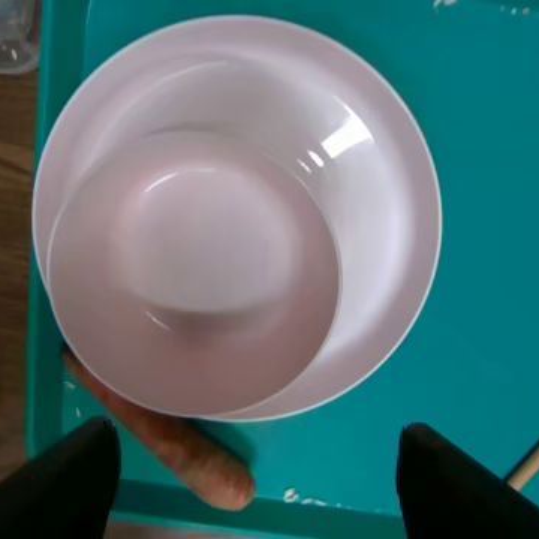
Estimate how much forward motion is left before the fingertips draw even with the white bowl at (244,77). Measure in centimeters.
Approximately 16.6 centimeters
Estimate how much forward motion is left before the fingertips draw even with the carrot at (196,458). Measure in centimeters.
Approximately 10.9 centimeters
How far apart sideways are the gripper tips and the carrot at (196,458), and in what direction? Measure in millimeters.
32 millimeters left
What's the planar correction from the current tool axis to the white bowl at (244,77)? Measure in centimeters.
0.7 centimeters left; 5.4 centimeters up
